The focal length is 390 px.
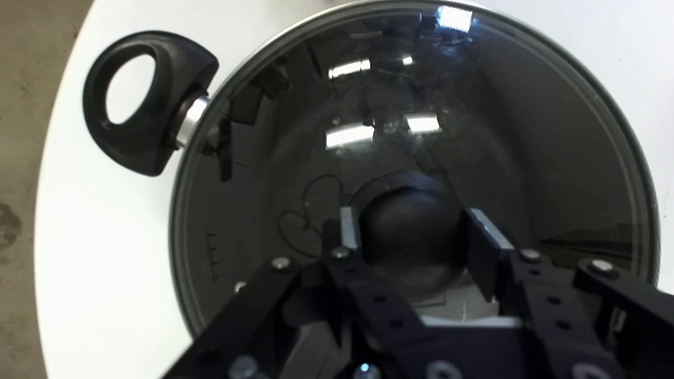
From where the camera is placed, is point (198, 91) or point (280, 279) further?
point (198, 91)

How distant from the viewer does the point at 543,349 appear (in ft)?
0.265

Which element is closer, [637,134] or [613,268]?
[613,268]

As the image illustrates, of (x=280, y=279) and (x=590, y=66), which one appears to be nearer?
(x=280, y=279)

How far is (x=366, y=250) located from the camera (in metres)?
0.161

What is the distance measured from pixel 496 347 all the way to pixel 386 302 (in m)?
0.027

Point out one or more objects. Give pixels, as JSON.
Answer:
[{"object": "glass lid", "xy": [392, 149]}]

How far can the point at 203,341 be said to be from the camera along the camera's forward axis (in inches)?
3.44

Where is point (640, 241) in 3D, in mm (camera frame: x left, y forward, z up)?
(-152, 194, -26)

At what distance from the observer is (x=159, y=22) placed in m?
0.335

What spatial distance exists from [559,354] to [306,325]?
67 millimetres

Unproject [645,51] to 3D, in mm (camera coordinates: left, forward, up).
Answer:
(-249, 312, 112)

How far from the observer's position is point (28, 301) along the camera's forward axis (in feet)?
3.555

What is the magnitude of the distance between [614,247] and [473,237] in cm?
9.7

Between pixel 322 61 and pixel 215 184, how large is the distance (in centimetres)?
8.7

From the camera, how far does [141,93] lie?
335 mm

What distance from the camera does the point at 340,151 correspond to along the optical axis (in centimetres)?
20.3

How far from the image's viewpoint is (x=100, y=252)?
33.7cm
